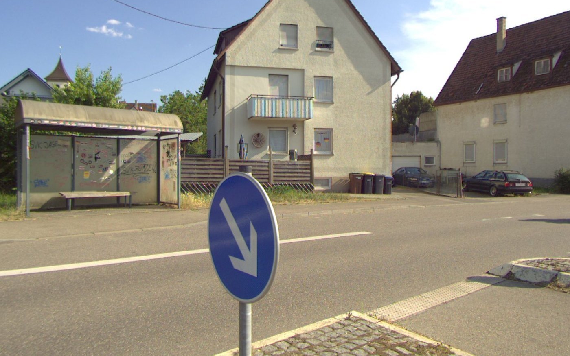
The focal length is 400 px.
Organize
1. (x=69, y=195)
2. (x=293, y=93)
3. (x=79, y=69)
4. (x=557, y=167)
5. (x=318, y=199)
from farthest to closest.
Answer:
(x=79, y=69) > (x=557, y=167) > (x=293, y=93) > (x=318, y=199) > (x=69, y=195)

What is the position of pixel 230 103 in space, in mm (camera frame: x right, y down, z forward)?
(-2826, -3701, 20334)

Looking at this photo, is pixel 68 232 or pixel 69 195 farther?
pixel 69 195

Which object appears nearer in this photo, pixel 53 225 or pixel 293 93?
pixel 53 225

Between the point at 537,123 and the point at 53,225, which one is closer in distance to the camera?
the point at 53,225

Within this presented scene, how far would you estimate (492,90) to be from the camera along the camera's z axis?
30294mm

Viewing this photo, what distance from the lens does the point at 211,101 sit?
2655 cm

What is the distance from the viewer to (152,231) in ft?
26.2

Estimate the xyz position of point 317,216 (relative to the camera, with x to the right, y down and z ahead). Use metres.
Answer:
(0.88, 1.01, 11.21)

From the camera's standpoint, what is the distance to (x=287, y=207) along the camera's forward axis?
12.0 meters

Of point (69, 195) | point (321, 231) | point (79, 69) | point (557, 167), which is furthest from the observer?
point (79, 69)

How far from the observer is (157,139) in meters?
12.3

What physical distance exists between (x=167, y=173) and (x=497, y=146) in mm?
26740

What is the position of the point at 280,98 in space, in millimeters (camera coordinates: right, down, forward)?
(-251, -3810, 19776)

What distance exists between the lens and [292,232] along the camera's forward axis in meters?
8.40

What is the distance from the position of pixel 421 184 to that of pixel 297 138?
40.5 feet

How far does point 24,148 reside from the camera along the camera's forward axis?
8731mm

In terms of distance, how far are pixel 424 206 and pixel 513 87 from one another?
63.7 feet

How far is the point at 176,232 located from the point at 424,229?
551cm

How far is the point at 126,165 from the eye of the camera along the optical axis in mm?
11752

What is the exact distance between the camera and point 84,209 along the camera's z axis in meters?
10.1

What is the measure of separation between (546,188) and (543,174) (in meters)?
3.93

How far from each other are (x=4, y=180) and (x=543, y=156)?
3062cm
